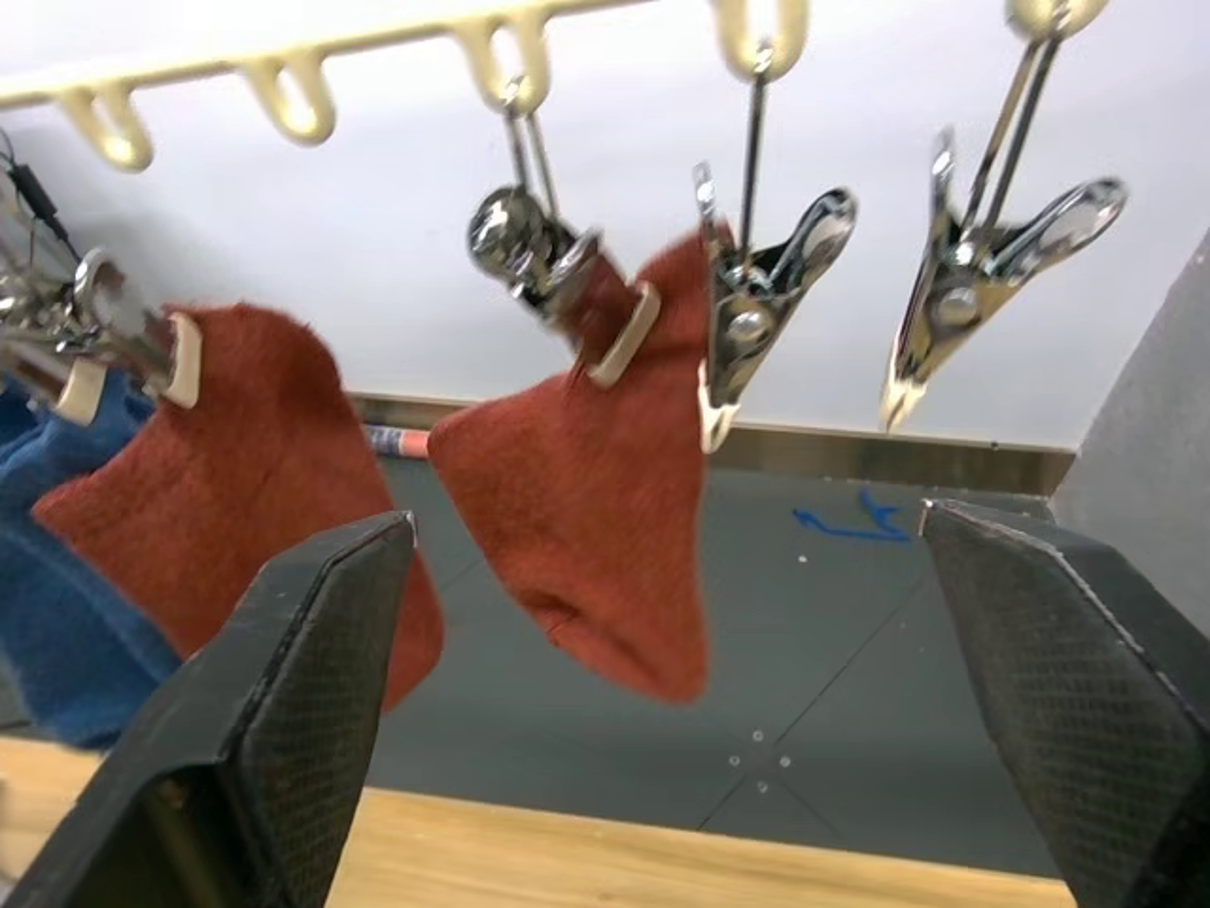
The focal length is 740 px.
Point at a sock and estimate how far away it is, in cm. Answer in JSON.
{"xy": [229, 481], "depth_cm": 20.3}
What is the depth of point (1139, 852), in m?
0.065
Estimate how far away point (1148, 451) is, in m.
0.848
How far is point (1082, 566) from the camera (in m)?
0.075
